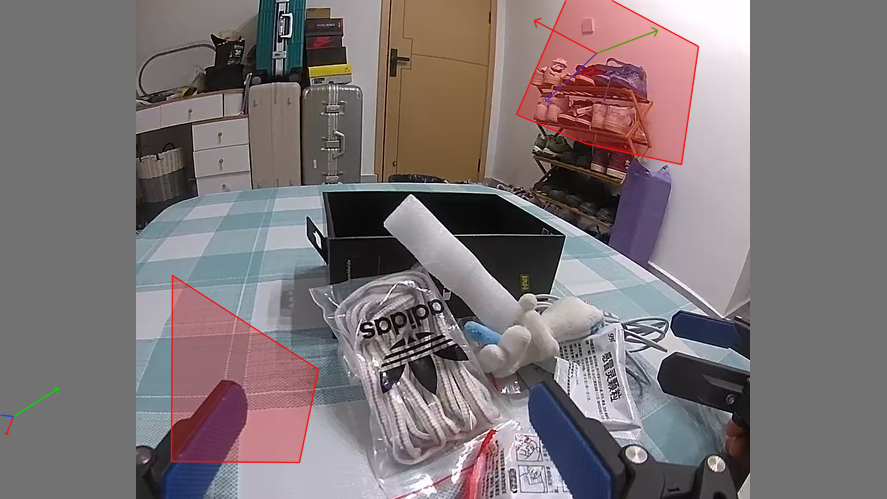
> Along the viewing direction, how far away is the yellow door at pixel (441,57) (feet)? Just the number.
7.5
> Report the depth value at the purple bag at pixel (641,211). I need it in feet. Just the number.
4.2
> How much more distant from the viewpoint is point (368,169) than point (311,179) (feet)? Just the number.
2.0
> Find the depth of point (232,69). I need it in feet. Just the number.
4.7
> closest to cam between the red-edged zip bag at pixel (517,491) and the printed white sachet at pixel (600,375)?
red-edged zip bag
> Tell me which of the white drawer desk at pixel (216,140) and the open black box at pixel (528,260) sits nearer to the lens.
open black box
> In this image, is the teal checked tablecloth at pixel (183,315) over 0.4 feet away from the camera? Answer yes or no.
yes
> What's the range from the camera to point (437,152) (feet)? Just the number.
8.6
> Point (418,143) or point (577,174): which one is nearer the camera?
point (577,174)
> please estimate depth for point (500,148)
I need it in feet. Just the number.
8.9
